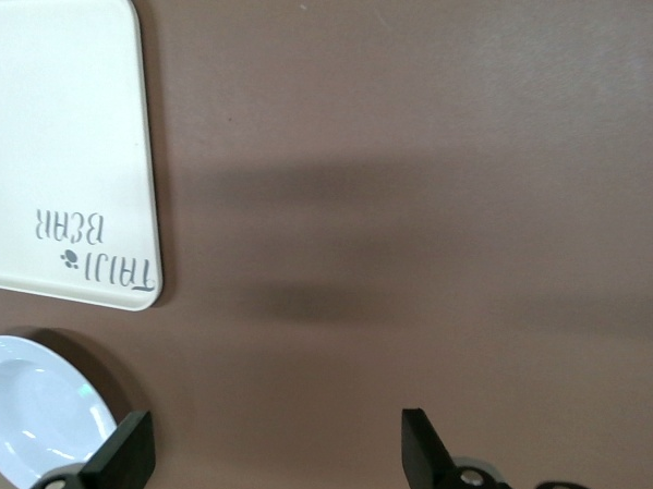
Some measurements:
lateral and vertical gripper move to the tray at (x=56, y=209): 8.6 inches left / 3.3 inches up.
lateral and vertical gripper move to the plate at (x=38, y=419): 11.6 inches left / 6.1 inches down.
the tray at (x=56, y=209) ahead of fingertips along the tool axis: 9.4 inches.
